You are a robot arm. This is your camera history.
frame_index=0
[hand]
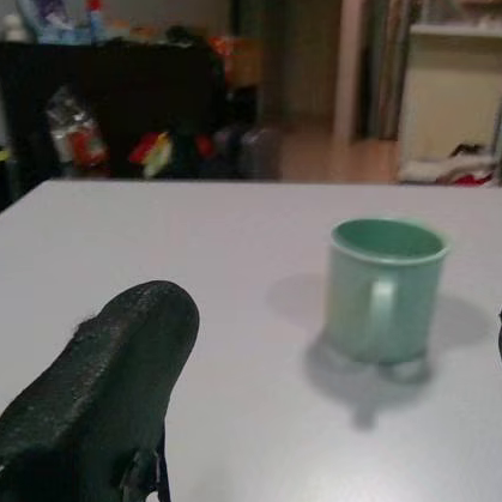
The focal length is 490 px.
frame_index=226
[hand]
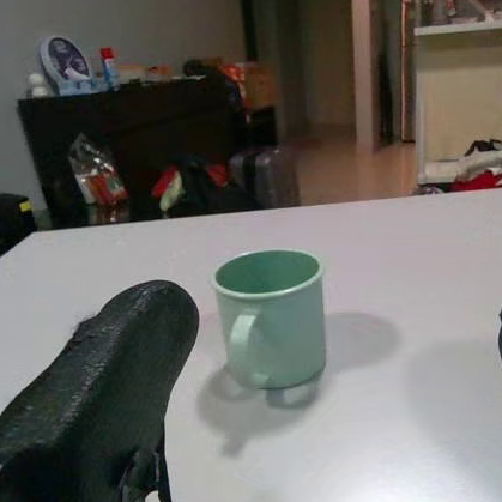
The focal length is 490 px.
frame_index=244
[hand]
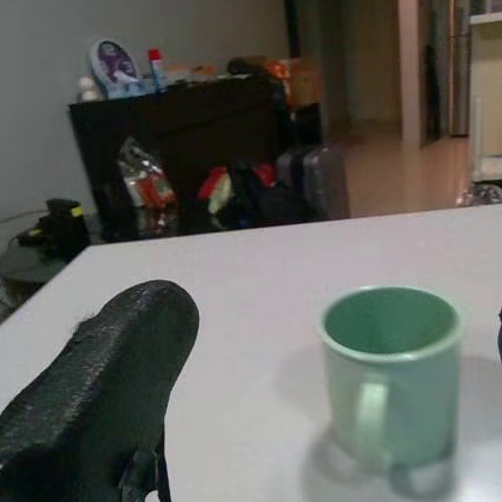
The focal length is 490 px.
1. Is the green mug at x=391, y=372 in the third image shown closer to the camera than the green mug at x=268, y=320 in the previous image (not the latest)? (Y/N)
Y.
